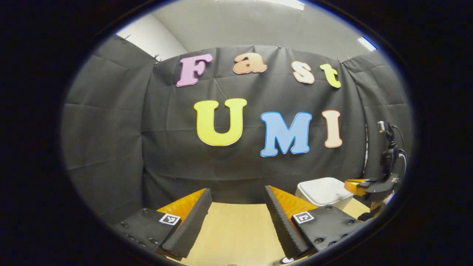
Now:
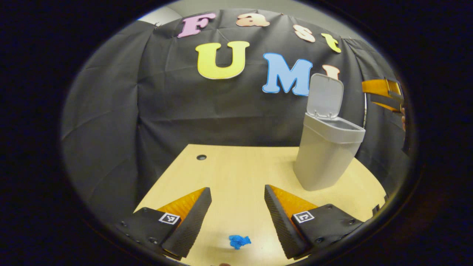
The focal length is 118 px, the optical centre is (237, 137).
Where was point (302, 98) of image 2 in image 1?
[301, 155]
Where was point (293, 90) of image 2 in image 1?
[291, 150]
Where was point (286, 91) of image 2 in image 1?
[284, 152]
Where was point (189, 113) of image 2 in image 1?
[191, 174]
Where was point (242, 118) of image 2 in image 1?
[241, 181]
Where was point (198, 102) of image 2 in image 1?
[200, 165]
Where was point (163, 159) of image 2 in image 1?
hidden
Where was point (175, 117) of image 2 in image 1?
[178, 175]
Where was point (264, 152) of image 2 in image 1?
[261, 211]
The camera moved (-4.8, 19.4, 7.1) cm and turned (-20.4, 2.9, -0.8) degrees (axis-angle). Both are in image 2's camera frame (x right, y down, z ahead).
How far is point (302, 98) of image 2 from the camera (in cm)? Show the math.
In image 1: (301, 155)
Lens distortion: too large to triangulate
Estimated depth ≈ 71.6 cm
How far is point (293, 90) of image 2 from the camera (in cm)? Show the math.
In image 1: (291, 150)
Lens distortion: too large to triangulate
Estimated depth ≈ 68.3 cm
